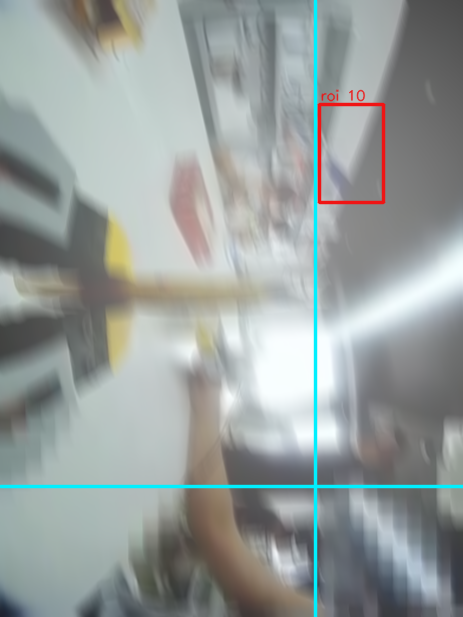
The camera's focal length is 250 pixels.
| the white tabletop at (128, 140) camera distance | 0.27 m. |
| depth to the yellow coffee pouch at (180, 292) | 0.10 m. |
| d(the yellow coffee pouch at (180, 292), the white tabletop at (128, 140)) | 0.31 m. |
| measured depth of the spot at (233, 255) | 1.49 m. |
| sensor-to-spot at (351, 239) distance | 4.16 m. |
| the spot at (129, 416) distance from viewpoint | 0.26 m. |
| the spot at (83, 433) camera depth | 0.17 m. |
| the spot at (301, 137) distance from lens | 2.59 m. |
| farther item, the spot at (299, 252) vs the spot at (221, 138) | The spot at (299, 252). |
